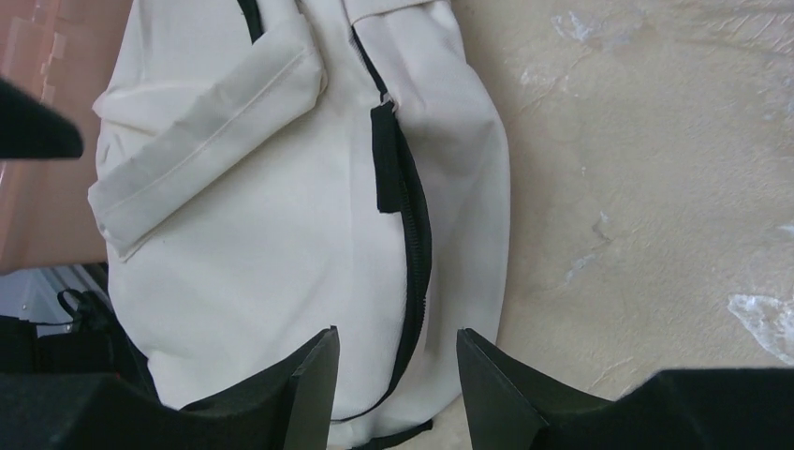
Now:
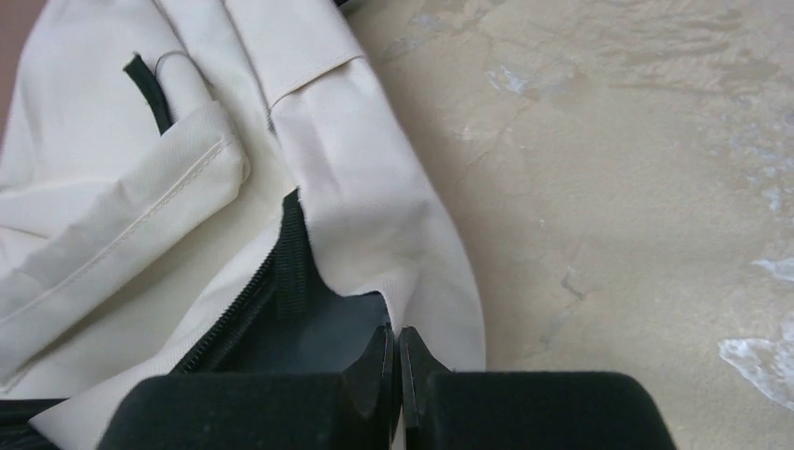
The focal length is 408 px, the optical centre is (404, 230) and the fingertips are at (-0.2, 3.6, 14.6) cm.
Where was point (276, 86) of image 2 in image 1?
[360, 6]
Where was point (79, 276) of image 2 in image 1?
[181, 167]
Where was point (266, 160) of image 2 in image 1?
[341, 73]
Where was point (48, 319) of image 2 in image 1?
[157, 202]
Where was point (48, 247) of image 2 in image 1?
[157, 140]
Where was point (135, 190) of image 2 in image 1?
[229, 93]
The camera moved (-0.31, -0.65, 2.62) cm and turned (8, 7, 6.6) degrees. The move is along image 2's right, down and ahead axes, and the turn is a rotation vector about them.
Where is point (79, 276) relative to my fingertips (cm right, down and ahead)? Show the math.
Same point in image 1: (181, 167)
Lens distortion: too large to triangulate
Depth by eye ≈ 21.1 cm
Right of the camera ≈ -17.1 cm
Down from the camera ≈ 2.4 cm
From the fingertips = (right, down, depth) − fingertips = (-17.1, 2.4, 21.1) − (-0.2, 3.6, 14.6) = (-16.9, -1.2, 6.5) cm
Between the fingers? no
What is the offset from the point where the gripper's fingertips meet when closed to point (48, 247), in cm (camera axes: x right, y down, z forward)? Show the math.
Same point in image 1: (157, 140)
Lens distortion: small
With the camera's turn undone = (157, 140) rotated by (-8, -7, -6.6) degrees = (82, 227)
Disparity in x = 82 − 48 = 34 px
Pixels from centre = 82 − 404 = -322 px
Depth = (focal length × move right − pixels from centre × move ahead) / disparity = (408 × (-0.31) − (-322) × 2.62) / 34 = (-126.48 − (-843.64)) / 34 = 717.16 / 34 = 21.1 cm
Right of the camera ≈ -18.7 cm
Down from the camera ≈ 0.9 cm
From the fingertips = (right, down, depth) − fingertips = (-18.7, 0.9, 21.1) − (-0.2, 3.6, 14.6) = (-18.5, -2.7, 6.5) cm
Between the fingers? no
